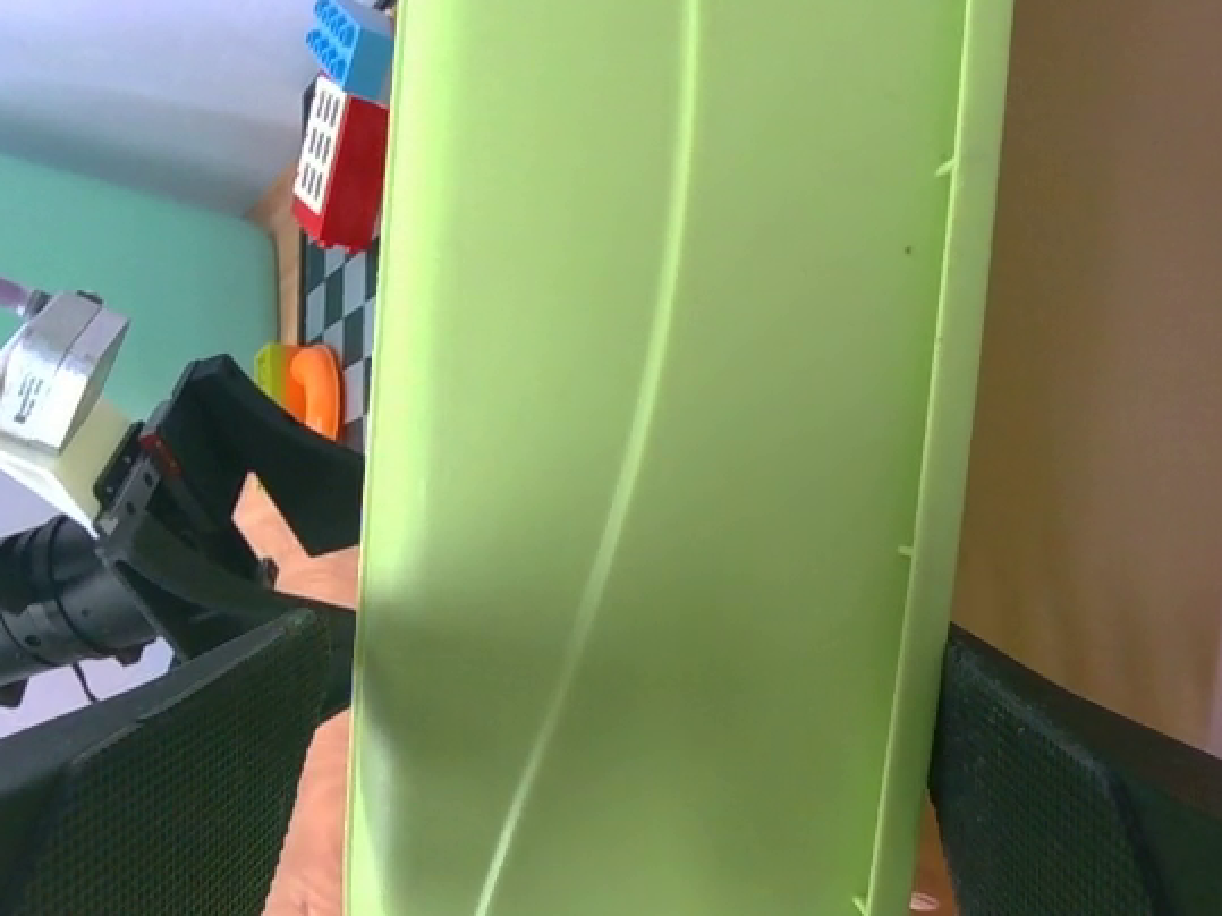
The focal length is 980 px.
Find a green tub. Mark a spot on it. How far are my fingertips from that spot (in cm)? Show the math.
Where the fingertips would meet: pixel (614, 635), depth: about 14.9 cm
Green tub: pixel (692, 177), depth: about 12.6 cm
Forward = object depth - fingertip depth = 12.6 - 14.9 = -2.3 cm
Right of the fingertips: about 1.1 cm
Down from the fingertips: about -6.2 cm
Straight-line distance = sqrt(forward^2 + right^2 + down^2) = sqrt((-2.3)^2 + 1.1^2 + (-6.2)^2) = 6.7 cm
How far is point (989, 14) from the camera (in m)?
0.118
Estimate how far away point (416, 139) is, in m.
0.134
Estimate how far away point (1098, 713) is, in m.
0.104
